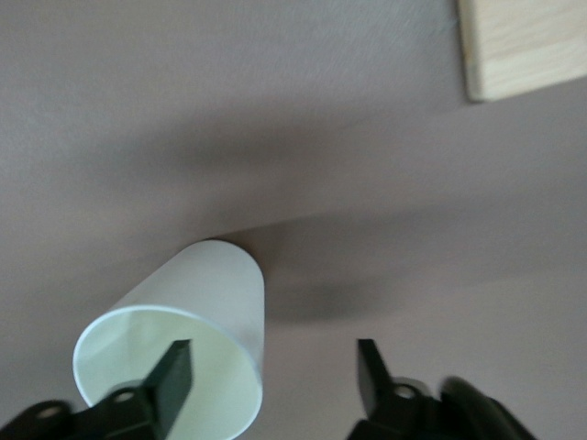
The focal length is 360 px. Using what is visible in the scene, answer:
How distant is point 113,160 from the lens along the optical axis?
19.1 centimetres

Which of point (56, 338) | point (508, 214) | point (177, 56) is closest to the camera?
point (177, 56)

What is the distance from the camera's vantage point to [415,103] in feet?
0.57

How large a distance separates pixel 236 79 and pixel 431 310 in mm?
172

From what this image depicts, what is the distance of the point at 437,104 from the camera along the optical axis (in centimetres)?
17.3

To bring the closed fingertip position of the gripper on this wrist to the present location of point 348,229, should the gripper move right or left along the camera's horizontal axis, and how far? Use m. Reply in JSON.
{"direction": "right", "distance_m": 0.041}

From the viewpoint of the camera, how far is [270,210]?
19.7 cm

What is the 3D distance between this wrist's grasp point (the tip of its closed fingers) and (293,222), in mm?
70

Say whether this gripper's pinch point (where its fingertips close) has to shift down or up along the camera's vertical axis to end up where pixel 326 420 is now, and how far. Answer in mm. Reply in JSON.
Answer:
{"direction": "down", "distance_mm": 83}

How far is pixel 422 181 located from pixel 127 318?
0.17 m

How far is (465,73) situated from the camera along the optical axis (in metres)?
0.17

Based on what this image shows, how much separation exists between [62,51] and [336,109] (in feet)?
0.45

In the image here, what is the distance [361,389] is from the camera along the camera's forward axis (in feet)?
0.46

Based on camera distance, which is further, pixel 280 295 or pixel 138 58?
pixel 280 295

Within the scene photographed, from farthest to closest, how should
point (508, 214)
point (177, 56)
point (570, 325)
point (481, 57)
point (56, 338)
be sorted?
point (56, 338) → point (570, 325) → point (508, 214) → point (177, 56) → point (481, 57)

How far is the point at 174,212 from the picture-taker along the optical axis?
200 millimetres

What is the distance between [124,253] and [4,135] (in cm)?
8.8

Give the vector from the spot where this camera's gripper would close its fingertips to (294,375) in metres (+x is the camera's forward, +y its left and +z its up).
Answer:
(0.075, -0.010, -0.044)

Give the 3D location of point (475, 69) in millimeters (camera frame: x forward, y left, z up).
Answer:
(154, -79, 67)

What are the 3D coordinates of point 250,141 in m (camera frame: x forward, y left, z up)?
(0.184, 0.023, 0.041)

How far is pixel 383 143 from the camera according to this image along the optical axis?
7.12 inches

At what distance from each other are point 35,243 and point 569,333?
0.33m

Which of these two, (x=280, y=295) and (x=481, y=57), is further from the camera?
(x=280, y=295)

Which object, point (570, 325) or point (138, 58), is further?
point (570, 325)

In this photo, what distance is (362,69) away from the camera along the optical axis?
0.553 feet

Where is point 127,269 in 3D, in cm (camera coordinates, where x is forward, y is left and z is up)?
(21.5, 10.3, -2.9)
